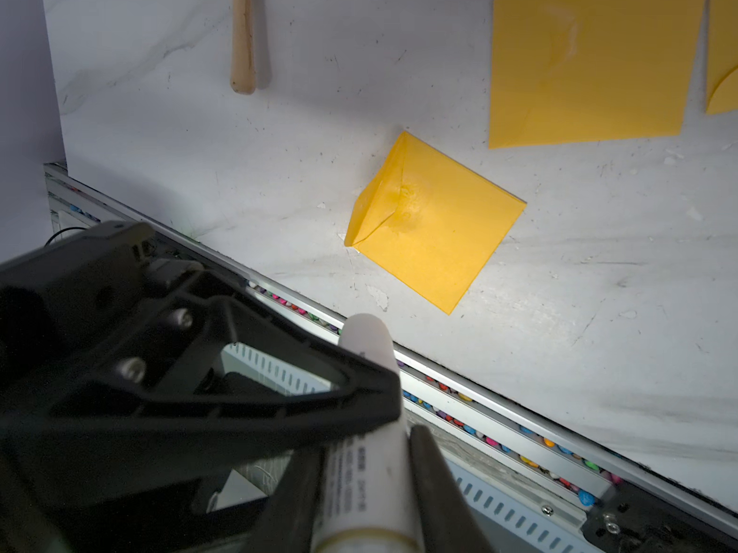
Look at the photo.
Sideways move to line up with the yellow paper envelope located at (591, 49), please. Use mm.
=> 142 mm to the right
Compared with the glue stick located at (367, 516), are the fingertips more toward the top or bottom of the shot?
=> top
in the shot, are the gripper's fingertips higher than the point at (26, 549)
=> yes
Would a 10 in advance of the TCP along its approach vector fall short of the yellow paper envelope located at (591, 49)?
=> no
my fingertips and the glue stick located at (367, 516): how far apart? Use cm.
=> about 3.2 cm
